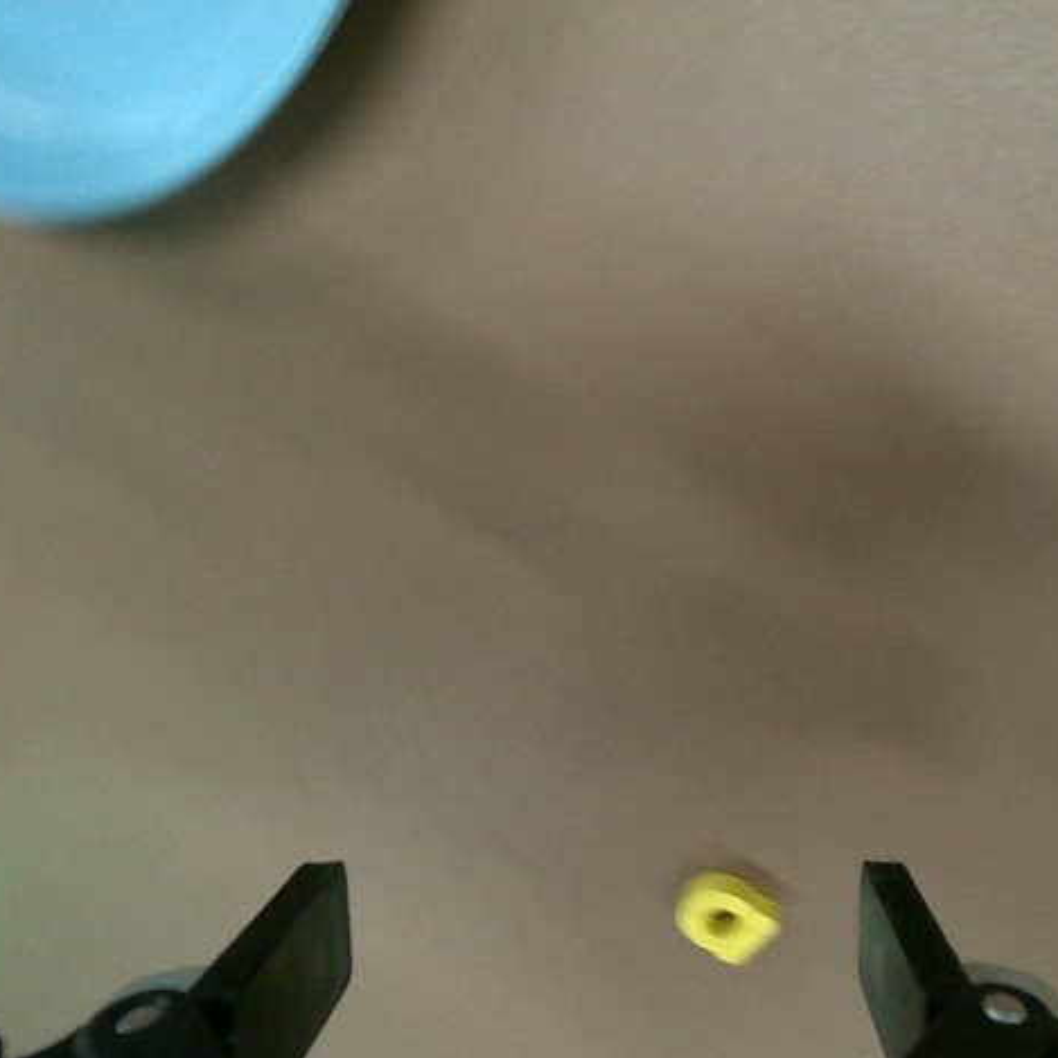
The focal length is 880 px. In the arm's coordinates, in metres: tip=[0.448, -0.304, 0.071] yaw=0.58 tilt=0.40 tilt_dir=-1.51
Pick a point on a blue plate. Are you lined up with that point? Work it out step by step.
Blue plate: at (80, 111)
Going straight down, the gripper lands at: (681, 663)
Offset right in the image ≈ -0.136 m
Offset up in the image ≈ 0.135 m
Image right, in the arm's axes = (cos(yaw), sin(yaw)) = (cos(0.58), sin(0.58)) = (0.836, 0.548)
Image up, in the arm's axes = (-sin(yaw), cos(yaw)) = (-0.548, 0.836)
Move = offset right * image right + offset up * image up = -0.136 * (0.836, 0.548) + 0.135 * (-0.548, 0.836) = (-0.188, 0.038) m
Target = tip + move = (0.448, -0.304) + (-0.188, 0.038) = (0.260, -0.266) m
Length of the move = sqrt((-0.188)^2 + 0.038^2) = 0.192 m
Lined up (within 0.02 m)? 0.192 >= 0.02, so no
